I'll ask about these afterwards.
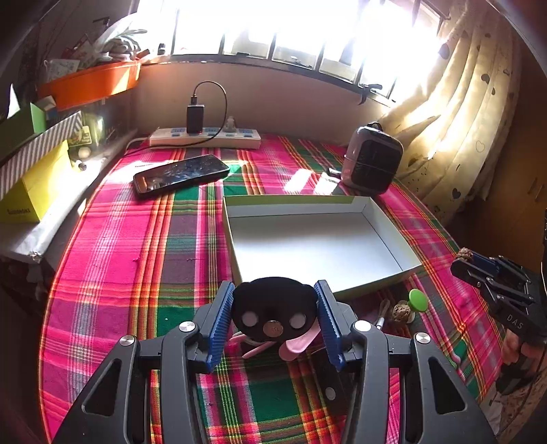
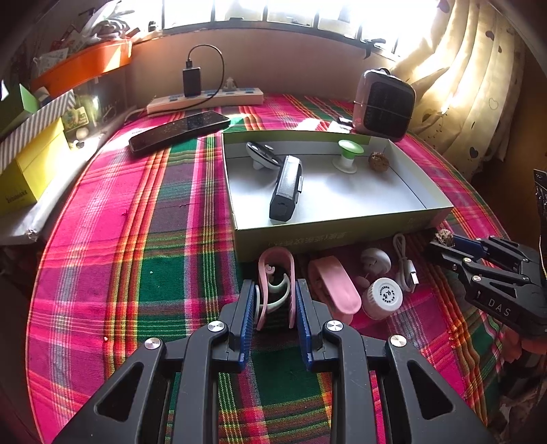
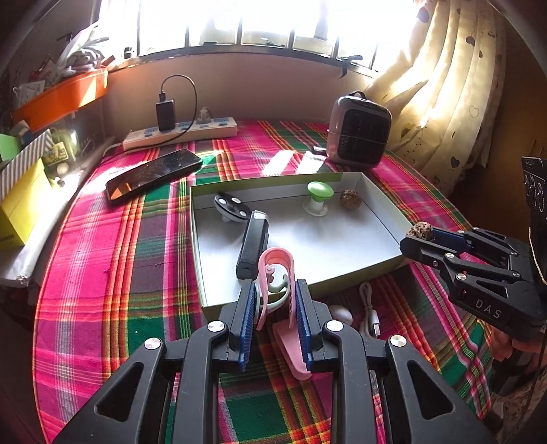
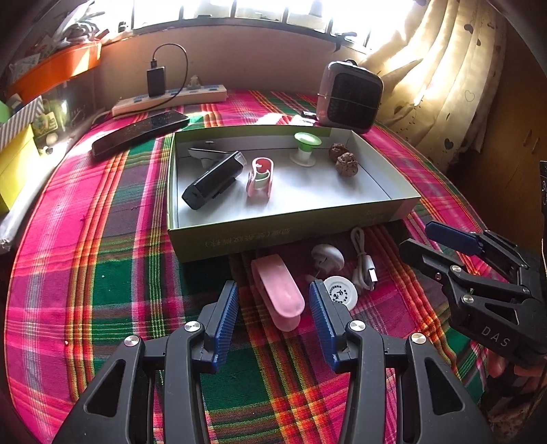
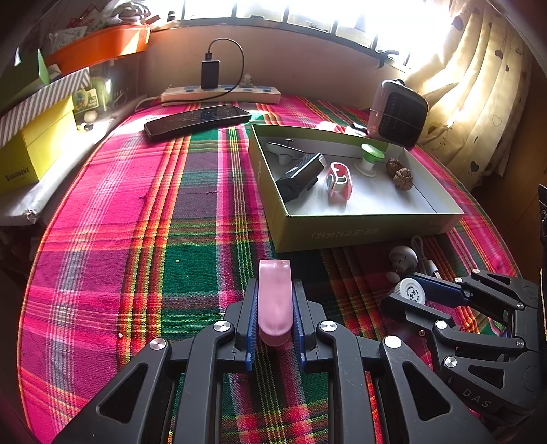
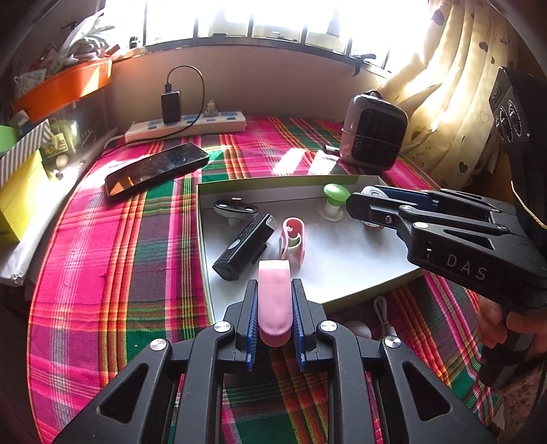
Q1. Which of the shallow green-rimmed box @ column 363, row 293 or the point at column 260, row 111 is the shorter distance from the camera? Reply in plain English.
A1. Should be the shallow green-rimmed box @ column 363, row 293.

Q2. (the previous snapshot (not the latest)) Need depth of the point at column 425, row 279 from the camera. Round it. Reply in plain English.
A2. It's about 5 inches away.

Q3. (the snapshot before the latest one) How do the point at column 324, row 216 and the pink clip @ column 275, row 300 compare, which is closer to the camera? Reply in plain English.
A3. Should be the pink clip @ column 275, row 300.

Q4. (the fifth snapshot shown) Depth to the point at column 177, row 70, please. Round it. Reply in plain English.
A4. I'd say 16 inches.

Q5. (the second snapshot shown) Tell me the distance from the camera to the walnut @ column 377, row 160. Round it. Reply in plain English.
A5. Estimated at 10 inches.

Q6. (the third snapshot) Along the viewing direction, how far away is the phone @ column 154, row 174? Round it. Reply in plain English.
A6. Close to 11 inches.

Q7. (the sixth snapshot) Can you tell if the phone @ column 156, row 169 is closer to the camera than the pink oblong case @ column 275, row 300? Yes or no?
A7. No

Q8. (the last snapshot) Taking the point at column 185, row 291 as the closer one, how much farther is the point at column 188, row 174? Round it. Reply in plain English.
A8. Estimated 4 inches.

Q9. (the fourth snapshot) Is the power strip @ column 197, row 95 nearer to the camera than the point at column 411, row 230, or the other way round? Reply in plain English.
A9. The point at column 411, row 230, I think.

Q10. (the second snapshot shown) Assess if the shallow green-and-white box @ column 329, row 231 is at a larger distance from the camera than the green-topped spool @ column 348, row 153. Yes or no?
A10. No

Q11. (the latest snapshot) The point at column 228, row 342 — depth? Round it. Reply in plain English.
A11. The depth is 3 inches.

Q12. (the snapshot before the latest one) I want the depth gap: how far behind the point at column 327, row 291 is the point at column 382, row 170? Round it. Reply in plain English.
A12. 5 inches farther.

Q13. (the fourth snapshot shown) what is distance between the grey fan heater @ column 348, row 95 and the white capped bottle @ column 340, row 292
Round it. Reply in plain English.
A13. It comes to 13 inches.

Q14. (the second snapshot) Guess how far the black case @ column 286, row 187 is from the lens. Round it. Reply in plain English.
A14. Roughly 7 inches.

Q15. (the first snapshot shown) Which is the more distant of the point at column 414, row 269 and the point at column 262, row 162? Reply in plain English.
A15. The point at column 262, row 162, it's more distant.

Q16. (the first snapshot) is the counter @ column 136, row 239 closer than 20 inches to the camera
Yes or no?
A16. Yes

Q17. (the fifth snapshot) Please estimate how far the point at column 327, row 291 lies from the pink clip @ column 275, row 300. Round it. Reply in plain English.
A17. They're about 2 inches apart.

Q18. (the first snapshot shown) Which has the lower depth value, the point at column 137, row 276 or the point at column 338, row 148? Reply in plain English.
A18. Pretty sure it's the point at column 137, row 276.

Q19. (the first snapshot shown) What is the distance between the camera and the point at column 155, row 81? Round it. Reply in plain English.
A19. It's roughly 16 inches from the lens.

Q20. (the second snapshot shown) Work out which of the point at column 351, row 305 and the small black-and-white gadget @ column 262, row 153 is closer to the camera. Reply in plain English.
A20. The point at column 351, row 305 is closer.

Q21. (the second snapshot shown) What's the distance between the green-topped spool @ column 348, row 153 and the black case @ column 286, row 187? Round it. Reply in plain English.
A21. The distance is about 4 inches.

